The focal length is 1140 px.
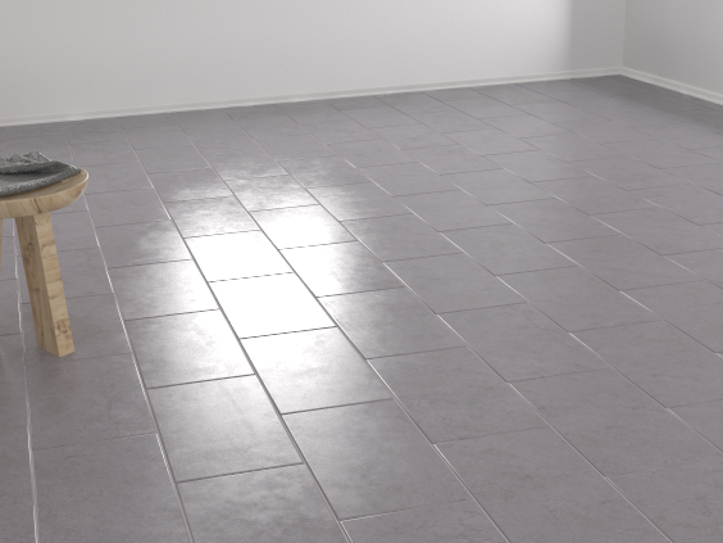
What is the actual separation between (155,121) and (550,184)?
2.40 m

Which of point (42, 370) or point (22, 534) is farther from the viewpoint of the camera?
point (42, 370)

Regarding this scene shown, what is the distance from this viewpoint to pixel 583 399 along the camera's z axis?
291cm

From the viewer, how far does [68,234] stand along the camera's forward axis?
4.26m

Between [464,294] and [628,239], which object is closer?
[464,294]

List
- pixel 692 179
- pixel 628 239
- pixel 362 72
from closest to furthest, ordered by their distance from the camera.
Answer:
1. pixel 628 239
2. pixel 692 179
3. pixel 362 72

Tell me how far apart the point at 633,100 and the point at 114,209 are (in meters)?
3.20

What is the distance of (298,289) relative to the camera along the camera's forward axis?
3672mm

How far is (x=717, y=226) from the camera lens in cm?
424

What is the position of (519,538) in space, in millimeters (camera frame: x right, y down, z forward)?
(313, 531, 2326)

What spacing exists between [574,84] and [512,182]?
2312 millimetres

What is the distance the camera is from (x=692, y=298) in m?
3.57

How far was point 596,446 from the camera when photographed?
2.69 m

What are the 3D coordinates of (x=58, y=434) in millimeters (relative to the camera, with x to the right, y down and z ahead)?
(-739, 398, 2737)

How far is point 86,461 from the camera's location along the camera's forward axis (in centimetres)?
261

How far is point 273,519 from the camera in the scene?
2387mm

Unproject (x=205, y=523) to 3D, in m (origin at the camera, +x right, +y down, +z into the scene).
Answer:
(-0.33, 0.52, 2.37)

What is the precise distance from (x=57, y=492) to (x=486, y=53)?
4.98 m

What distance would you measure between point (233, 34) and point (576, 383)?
3967mm

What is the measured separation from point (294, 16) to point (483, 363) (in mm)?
3823

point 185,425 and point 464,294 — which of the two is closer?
point 185,425

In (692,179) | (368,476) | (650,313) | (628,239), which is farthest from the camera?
(692,179)

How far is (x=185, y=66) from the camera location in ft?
20.9
